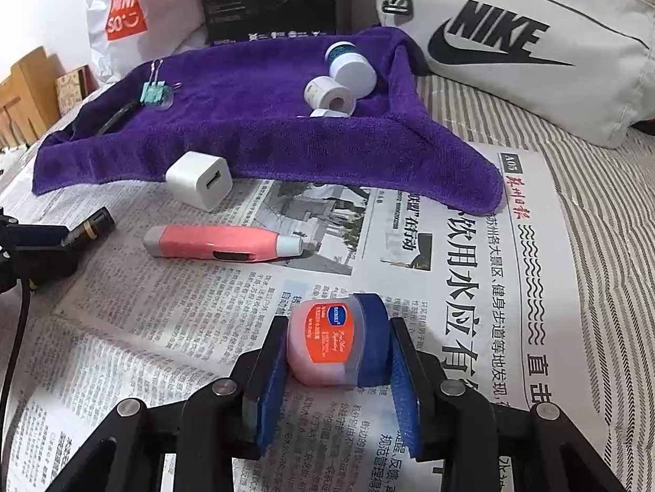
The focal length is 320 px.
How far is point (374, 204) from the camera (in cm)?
17.5
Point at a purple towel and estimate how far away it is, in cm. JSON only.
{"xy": [240, 108], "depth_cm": 25.5}
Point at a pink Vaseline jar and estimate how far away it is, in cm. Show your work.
Location: (339, 340)
Edge pixels: (288, 340), (389, 340)
Apparent span = 389 − 288 = 101 px
True span ≈ 3.4 cm
Depth = focal length × true span ÷ apparent span = 320 × 3.4 ÷ 101 = 10.8 cm
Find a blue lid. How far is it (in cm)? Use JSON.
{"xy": [374, 371], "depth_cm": 10.2}
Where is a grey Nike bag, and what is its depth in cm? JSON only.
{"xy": [535, 20], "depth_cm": 19.2}
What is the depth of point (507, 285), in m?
0.136
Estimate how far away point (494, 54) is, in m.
0.236
